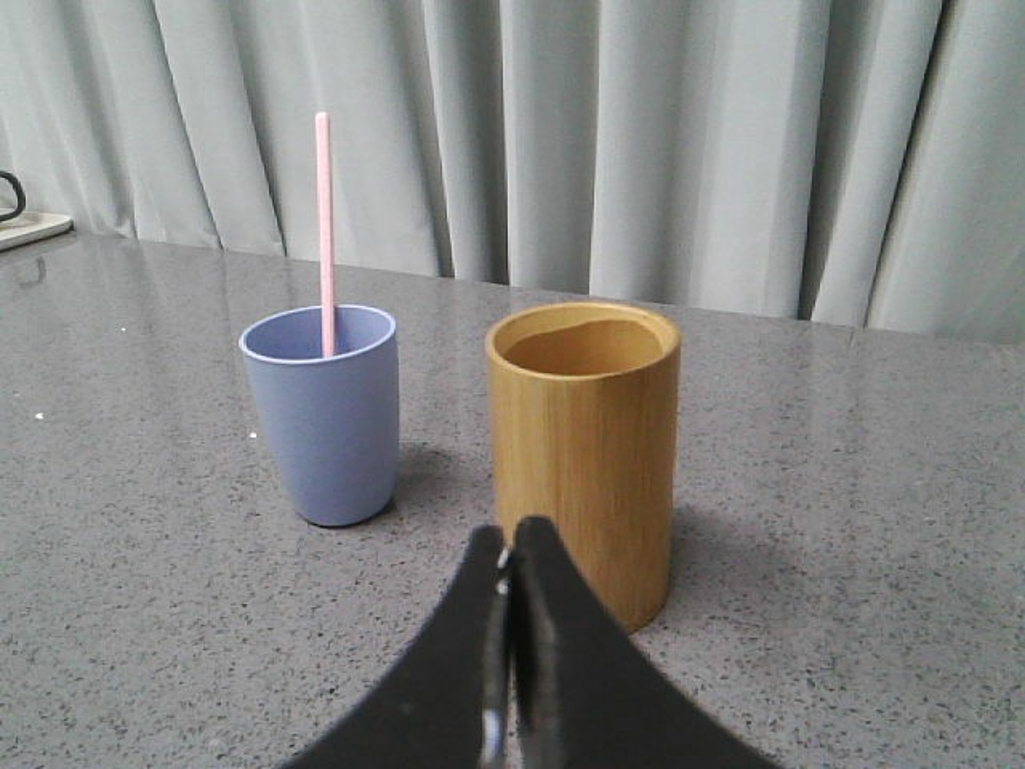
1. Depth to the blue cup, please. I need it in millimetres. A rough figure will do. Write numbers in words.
three hundred eighty-four millimetres
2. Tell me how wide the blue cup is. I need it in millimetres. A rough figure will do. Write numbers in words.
sixty-eight millimetres
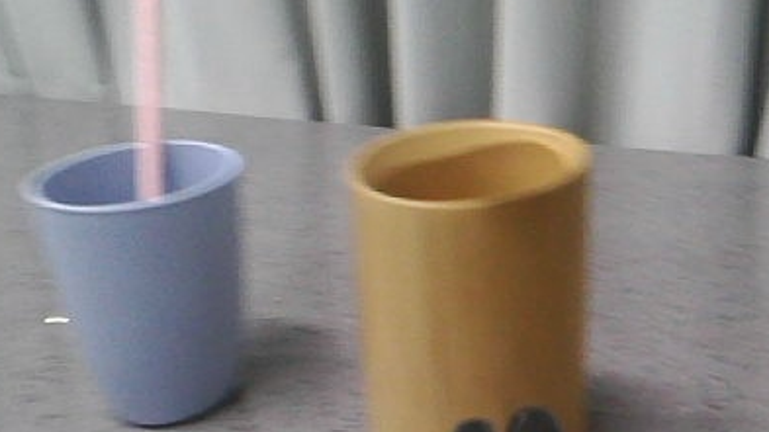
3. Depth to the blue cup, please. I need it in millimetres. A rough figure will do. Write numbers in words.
three hundred sixty-two millimetres
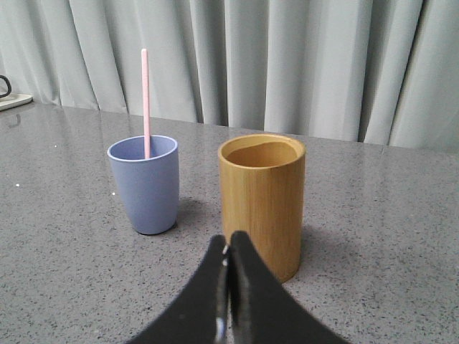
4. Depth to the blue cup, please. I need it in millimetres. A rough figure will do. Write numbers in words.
three hundred eighty-three millimetres
